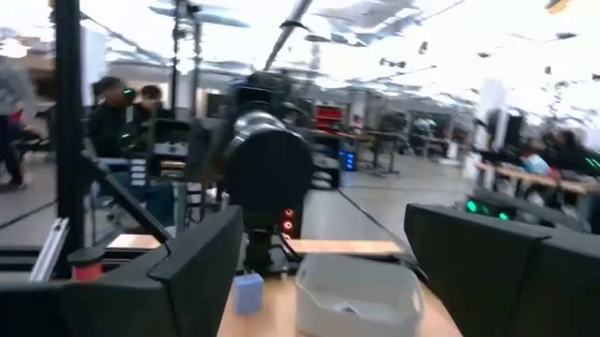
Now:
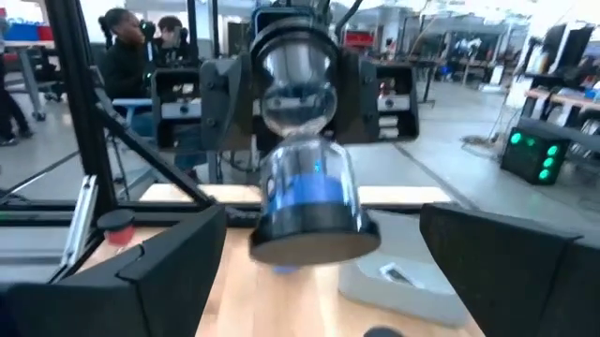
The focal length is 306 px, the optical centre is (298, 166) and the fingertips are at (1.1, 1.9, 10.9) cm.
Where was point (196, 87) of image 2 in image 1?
[185, 134]
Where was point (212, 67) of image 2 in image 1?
[198, 122]
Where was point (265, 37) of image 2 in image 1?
[241, 105]
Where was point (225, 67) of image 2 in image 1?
[209, 124]
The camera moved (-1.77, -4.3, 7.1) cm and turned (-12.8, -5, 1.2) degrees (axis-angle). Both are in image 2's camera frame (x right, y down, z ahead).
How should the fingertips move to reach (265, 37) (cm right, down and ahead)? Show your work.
Same point in image 1: (241, 105)
Lens distortion: small
With the camera's turn undone = (241, 105) rotated by (12.8, 5, -1.2) degrees = (263, 32)
Disparity in y = 32 - 37 = -5 px, too small to triangulate
Depth ≈ 14.8 cm
Right of the camera = (x - centre x) * depth / focal length = (265 - 298) * 14.8 / 306 = -1.6 cm
Down from the camera = (y - centre y) * depth / focal length = (37 - 166) * 14.8 / 306 = -6.2 cm
From the fingertips = (right, down, depth) - fingertips = (-1.6, -6.2, 14.8) - (1.1, 1.9, 10.9) = (-2.7, -8.1, 3.9) cm
Would closing now pinch that exact spot? no
